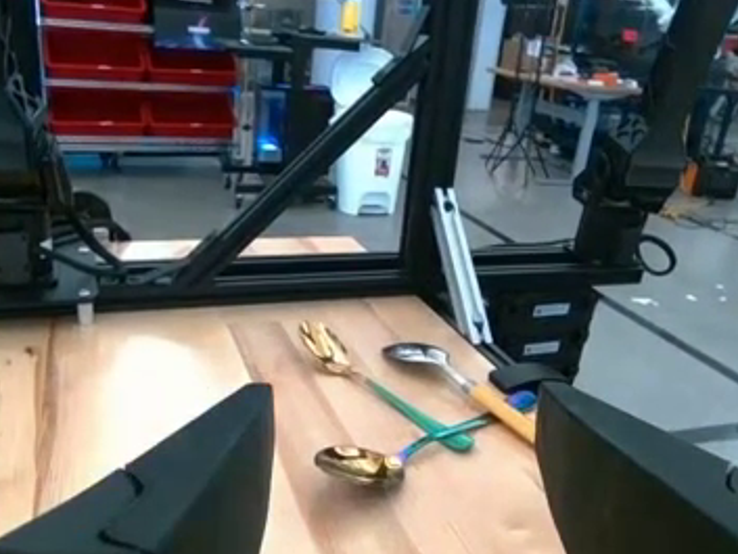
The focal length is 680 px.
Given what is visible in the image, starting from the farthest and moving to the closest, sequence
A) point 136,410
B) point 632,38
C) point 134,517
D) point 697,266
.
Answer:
point 632,38, point 697,266, point 136,410, point 134,517

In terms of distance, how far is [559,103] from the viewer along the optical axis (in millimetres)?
4488

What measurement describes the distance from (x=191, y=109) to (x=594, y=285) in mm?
3314

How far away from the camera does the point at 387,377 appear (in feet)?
1.652

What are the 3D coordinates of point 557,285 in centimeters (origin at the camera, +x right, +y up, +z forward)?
(19.4, -0.9, 70.9)

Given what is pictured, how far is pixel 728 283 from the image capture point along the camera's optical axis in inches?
125.14

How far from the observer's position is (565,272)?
2.334 feet

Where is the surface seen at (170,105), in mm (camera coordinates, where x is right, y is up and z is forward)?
(-1075, 922, 3643)

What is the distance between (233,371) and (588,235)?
44.1 cm

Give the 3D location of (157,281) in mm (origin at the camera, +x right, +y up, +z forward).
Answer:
(-181, -4, 574)

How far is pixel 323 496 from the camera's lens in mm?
371

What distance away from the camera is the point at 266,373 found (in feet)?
1.613

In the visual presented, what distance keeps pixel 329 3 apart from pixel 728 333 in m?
2.539

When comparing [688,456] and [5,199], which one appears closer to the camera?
[688,456]

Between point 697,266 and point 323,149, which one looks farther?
point 697,266

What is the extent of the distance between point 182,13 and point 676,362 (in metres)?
2.879

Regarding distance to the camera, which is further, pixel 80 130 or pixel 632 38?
pixel 632 38

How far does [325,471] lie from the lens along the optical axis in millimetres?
390

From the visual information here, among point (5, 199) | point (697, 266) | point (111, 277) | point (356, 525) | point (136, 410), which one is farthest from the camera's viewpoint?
point (697, 266)

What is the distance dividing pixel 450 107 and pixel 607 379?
5.750 feet

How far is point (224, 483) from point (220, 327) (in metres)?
0.490

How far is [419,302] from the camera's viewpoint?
2.122 ft

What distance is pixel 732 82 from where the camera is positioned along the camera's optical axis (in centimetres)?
428.9
